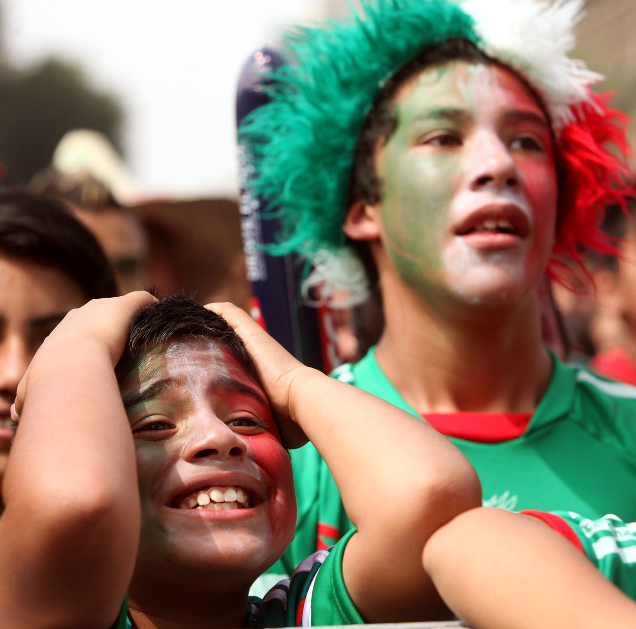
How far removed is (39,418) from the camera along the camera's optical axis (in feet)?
3.18

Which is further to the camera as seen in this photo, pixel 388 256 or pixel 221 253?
pixel 221 253

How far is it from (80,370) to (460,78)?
1.32 metres

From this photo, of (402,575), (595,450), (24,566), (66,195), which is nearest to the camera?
(24,566)

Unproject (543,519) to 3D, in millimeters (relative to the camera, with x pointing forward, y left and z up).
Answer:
(1149, -334, -304)

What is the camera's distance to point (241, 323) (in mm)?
1428

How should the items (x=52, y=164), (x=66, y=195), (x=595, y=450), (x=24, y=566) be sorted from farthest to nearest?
(x=52, y=164) → (x=66, y=195) → (x=595, y=450) → (x=24, y=566)

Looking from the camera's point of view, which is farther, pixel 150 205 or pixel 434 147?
pixel 150 205

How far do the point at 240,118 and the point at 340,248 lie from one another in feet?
1.79

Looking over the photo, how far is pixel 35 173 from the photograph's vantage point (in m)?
4.80

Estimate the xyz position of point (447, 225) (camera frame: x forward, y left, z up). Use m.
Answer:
(1.86, -0.31, 0.21)

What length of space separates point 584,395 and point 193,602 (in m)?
1.24

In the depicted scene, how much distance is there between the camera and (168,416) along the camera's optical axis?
3.84 feet

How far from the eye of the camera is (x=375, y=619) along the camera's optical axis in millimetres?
1114

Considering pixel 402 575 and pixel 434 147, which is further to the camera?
pixel 434 147

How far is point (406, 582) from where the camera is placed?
1068 millimetres

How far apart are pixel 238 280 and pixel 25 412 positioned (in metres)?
2.79

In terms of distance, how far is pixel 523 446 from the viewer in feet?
6.03

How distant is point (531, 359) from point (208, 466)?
114 cm

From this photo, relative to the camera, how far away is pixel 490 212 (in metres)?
1.81

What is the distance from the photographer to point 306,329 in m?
2.42

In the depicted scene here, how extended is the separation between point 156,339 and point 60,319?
2.18 feet

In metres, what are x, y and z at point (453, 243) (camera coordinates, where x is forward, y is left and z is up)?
(1.84, -0.32, 0.17)
